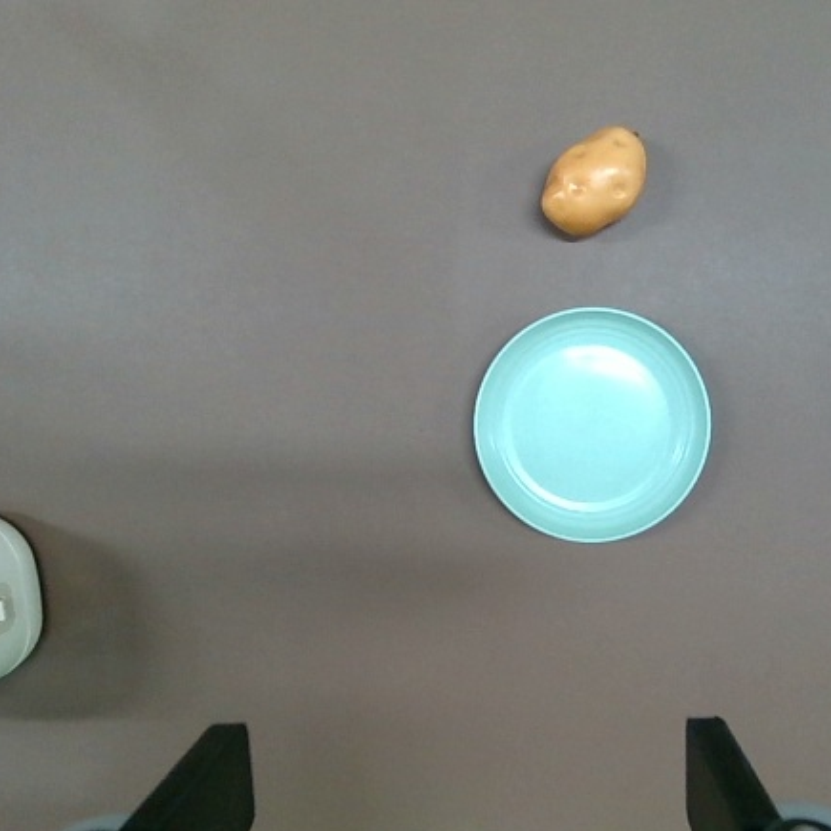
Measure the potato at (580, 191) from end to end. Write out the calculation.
Physical size ≈ 8.9 cm
Endpoints: (544, 213), (644, 153)
Size in pixels = √((644 − 544)² + (213 − 153)²) = 117 px
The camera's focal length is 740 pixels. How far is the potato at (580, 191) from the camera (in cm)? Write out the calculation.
Depth = focal length × physical size ÷ size in pixels = 740 × 8.9 ÷ 117 = 56.3 cm
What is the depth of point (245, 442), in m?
0.661
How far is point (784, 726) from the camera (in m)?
0.673
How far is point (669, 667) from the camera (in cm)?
67.0
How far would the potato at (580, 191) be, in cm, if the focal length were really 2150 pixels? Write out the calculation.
Depth = focal length × physical size ÷ size in pixels = 2150 × 8.9 ÷ 117 = 163.5 cm
